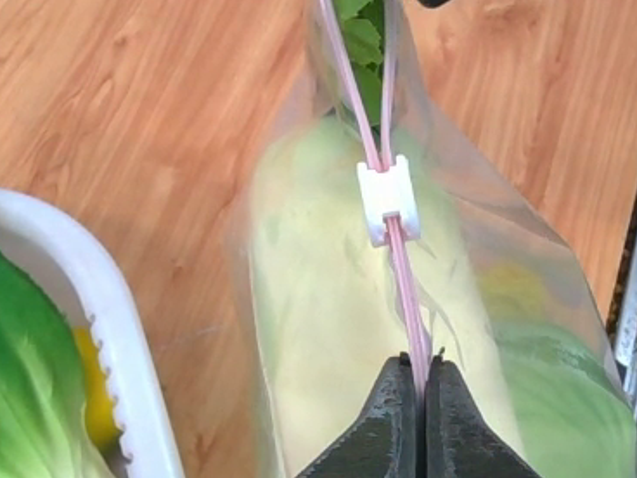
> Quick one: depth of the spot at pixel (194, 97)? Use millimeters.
530mm
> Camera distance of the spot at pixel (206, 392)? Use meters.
0.444m
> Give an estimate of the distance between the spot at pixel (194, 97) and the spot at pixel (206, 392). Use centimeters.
20.4cm
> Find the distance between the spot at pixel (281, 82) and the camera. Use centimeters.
52.7cm
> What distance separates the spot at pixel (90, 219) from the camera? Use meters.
0.501m
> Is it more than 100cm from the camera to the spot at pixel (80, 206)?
no
